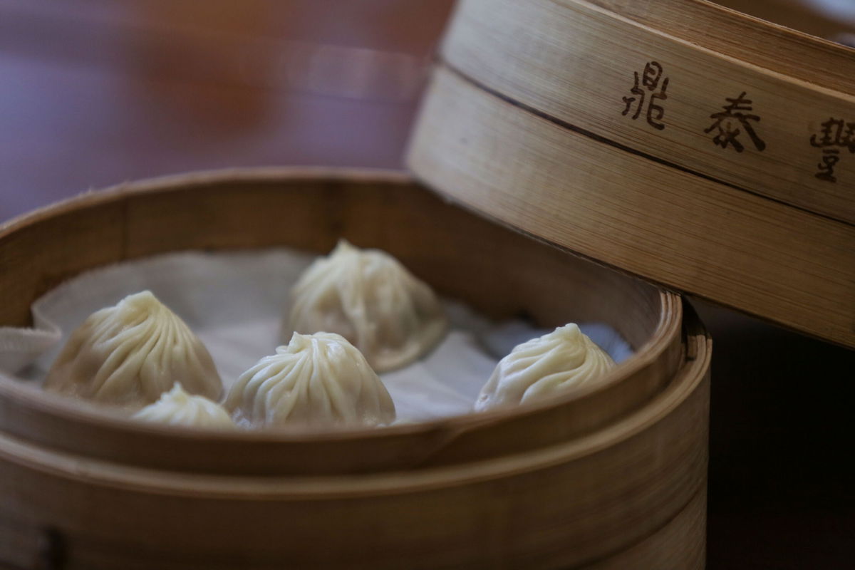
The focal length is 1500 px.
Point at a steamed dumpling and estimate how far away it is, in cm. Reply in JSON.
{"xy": [133, 355], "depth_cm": 42.5}
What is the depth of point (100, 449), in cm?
34.0
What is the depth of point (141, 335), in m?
0.429
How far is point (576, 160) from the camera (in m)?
0.433
